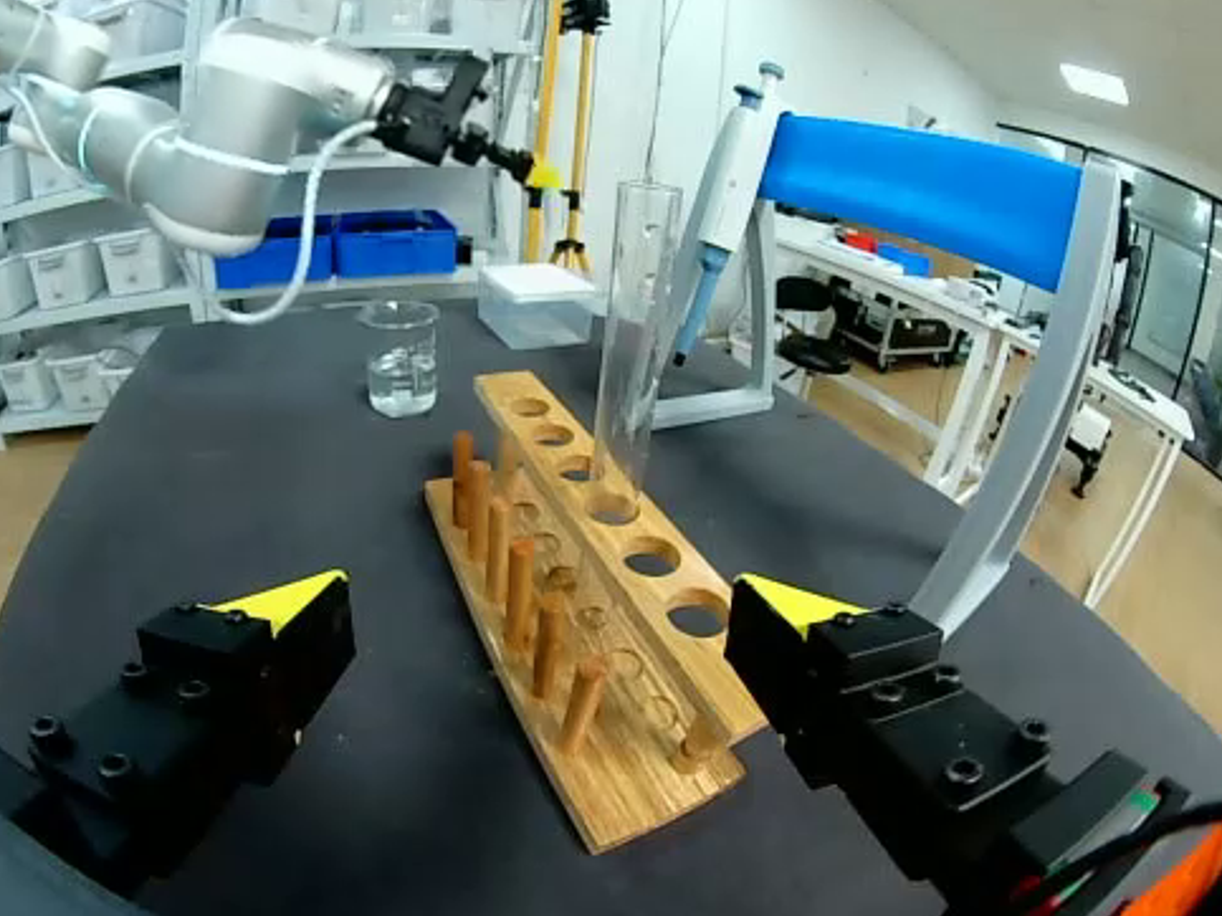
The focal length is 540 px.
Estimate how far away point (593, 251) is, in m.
2.611
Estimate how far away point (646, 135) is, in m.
2.430
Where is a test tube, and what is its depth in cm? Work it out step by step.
Pixel: (638, 340)
Endpoints: (602, 350), (667, 357)
Apparent size = sqrt((667 - 602)**2 + (357 - 350)**2) = 65 px
Actual size ~ 2.3 cm
Depth = focal length * actual size / apparent size = 540 * 2.3 / 65 = 19.1 cm
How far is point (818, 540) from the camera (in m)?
0.316
